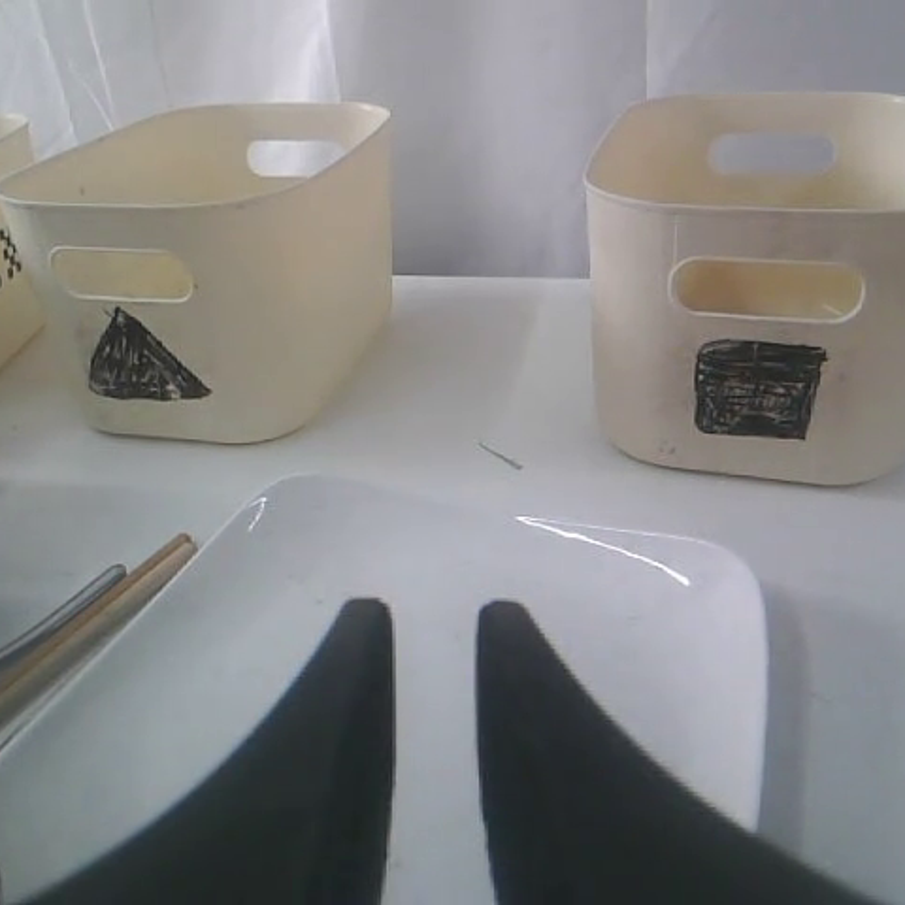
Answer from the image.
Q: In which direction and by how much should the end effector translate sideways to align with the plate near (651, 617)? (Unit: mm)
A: For the plate near (651, 617): 99 mm to the right.
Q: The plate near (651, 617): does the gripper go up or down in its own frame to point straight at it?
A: In the tool frame, the vertical direction toward the plate near (651, 617) is down.
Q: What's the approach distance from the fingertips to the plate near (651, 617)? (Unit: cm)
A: Around 24.6 cm forward.
